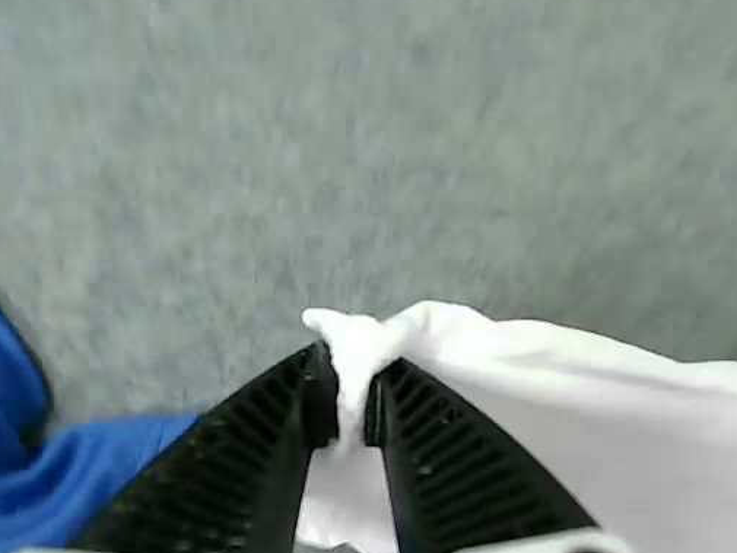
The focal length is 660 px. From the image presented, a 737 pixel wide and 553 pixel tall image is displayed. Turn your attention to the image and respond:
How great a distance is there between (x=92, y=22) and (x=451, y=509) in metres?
0.39

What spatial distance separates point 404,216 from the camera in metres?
0.35

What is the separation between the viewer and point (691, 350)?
1.080 ft

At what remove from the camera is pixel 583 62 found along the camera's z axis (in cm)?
38.4

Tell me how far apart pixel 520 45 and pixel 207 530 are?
1.192 feet

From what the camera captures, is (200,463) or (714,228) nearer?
(200,463)

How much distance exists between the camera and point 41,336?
325mm

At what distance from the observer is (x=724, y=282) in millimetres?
341

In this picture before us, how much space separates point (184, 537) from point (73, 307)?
276mm

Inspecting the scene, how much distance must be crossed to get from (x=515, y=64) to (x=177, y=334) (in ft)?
0.79

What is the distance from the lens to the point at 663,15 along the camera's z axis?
1.299 ft

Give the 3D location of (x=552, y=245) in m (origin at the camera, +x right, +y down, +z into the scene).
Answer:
(0.096, -0.016, 0.346)

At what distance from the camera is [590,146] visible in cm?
36.5

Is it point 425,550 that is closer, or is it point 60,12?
point 425,550

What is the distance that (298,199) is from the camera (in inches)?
13.91

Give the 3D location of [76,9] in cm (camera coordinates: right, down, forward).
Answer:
(-17.3, -15.9, 39.2)

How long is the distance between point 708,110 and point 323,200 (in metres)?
0.23

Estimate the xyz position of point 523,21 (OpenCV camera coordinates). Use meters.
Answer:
(0.093, -0.153, 0.393)

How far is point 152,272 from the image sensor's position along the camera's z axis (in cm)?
33.6

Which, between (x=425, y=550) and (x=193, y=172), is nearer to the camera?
(x=425, y=550)

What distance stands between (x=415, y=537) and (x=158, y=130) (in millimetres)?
324
